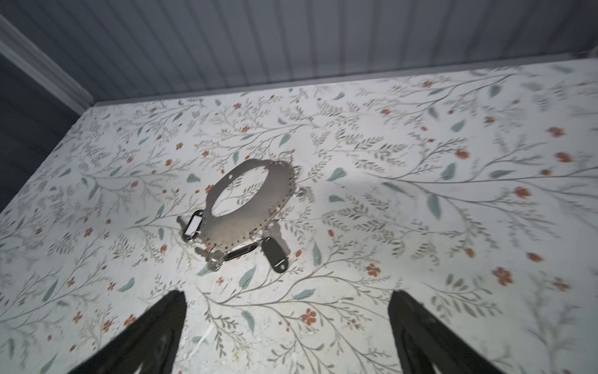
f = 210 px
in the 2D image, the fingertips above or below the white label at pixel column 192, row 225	Below.
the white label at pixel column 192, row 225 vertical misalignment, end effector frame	11.9 centimeters down.
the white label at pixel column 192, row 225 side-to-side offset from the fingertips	14.7 centimeters left.
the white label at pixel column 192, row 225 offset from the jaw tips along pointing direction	20.8 centimeters.
